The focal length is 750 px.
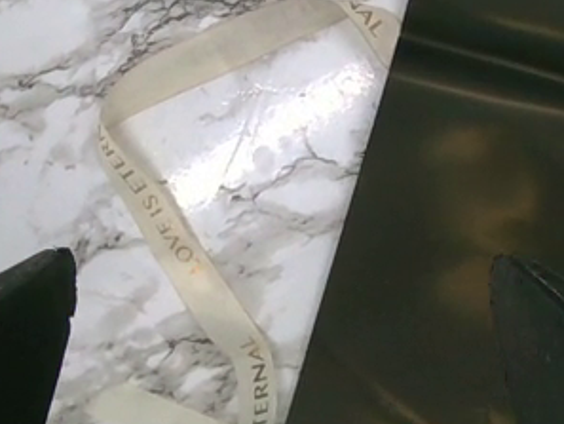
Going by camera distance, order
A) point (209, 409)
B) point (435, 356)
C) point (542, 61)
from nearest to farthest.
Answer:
1. point (542, 61)
2. point (435, 356)
3. point (209, 409)

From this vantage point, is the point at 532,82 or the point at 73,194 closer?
the point at 532,82

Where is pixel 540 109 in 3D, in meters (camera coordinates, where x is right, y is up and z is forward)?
(0.133, 0.053, 0.375)

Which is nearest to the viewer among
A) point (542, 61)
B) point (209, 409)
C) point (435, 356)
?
point (542, 61)

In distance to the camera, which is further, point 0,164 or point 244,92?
point 0,164

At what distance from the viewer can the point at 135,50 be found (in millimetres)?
409

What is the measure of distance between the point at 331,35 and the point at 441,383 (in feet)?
0.637

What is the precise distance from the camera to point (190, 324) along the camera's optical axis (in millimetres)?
419

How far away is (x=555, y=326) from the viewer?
111mm

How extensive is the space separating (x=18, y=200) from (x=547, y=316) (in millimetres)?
368

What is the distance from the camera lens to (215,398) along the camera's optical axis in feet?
1.382

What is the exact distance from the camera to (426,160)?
38.7 cm

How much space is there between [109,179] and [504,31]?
0.227 m

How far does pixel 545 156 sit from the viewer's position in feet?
1.238

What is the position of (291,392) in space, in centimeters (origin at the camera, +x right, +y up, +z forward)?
(0.6, -9.9, 41.4)

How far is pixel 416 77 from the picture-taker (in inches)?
15.08

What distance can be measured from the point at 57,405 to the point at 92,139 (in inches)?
6.06

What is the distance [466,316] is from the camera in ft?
1.288

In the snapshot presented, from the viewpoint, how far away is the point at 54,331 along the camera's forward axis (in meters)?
0.142

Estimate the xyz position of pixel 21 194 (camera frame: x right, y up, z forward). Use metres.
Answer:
(-0.147, 0.010, 0.427)

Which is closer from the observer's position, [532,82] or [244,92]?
[532,82]

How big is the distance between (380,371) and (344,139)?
0.413 feet

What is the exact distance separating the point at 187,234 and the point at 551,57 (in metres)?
0.215
